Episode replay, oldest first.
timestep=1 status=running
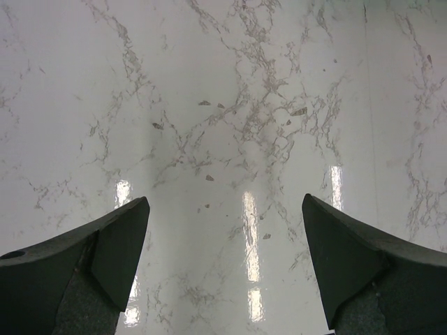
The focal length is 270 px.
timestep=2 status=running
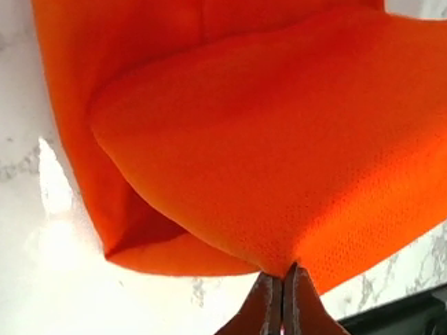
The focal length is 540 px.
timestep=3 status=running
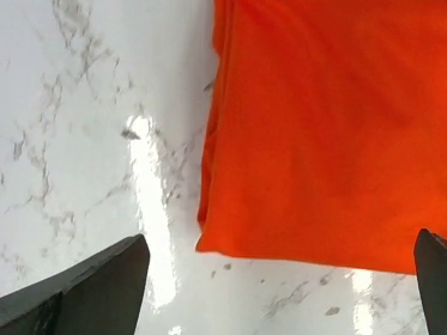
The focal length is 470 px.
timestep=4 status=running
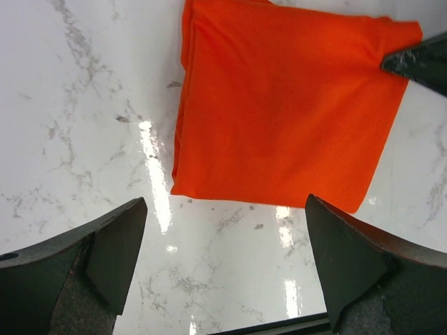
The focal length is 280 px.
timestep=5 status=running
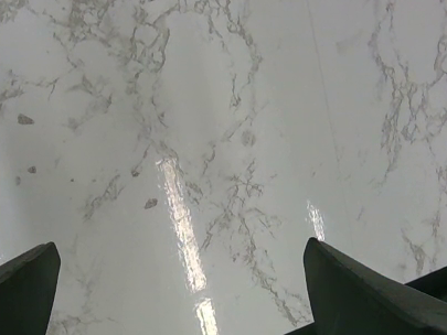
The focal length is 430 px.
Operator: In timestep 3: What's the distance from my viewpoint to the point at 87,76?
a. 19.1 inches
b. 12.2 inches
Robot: b
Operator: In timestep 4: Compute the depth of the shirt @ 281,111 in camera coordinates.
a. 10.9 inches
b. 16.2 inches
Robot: a
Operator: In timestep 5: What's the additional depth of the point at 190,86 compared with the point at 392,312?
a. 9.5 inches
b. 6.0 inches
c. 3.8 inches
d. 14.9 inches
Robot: a
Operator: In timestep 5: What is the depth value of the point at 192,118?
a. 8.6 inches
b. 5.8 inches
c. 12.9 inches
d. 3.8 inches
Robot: c
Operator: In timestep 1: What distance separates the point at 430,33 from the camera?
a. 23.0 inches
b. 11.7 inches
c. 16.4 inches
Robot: c
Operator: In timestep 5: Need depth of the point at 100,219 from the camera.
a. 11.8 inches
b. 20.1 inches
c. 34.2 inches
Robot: a
